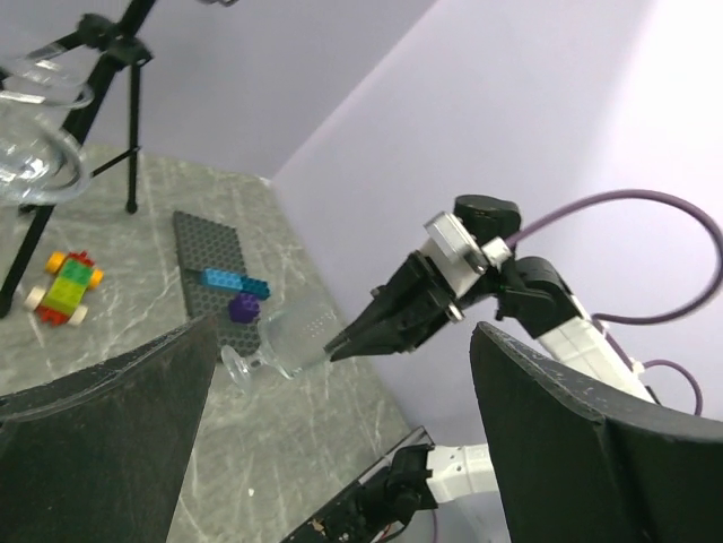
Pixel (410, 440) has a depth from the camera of 90 centimeters.
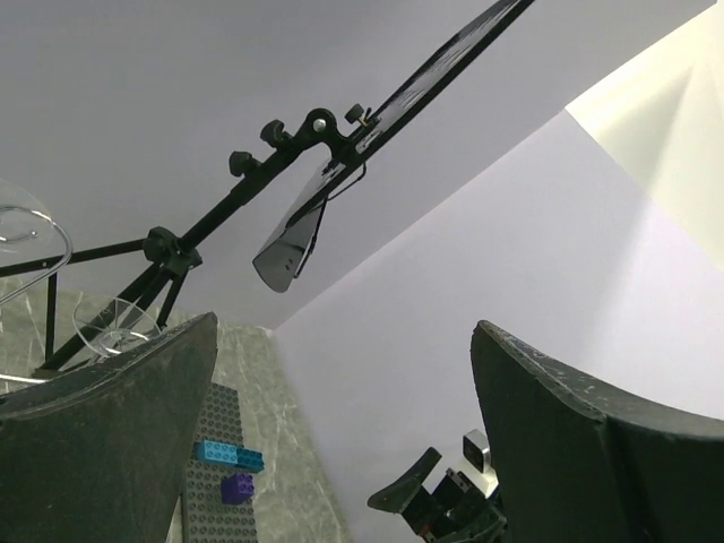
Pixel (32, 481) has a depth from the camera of 7 centimeters.
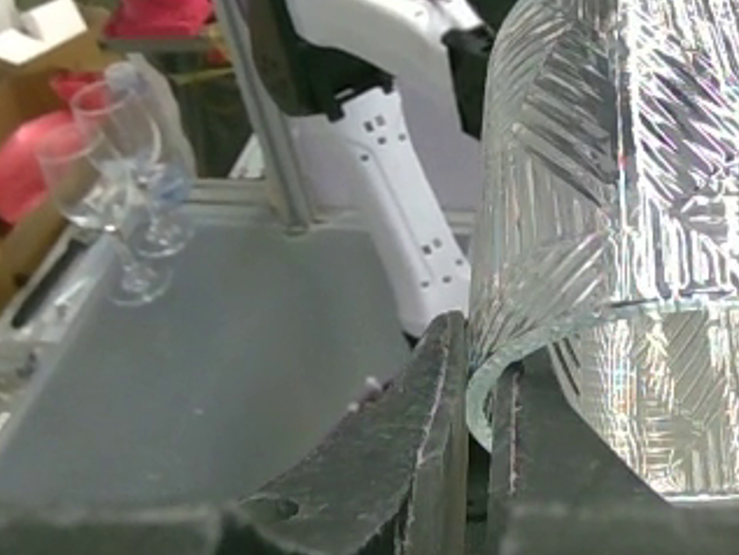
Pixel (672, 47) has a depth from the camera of 13 centimeters.
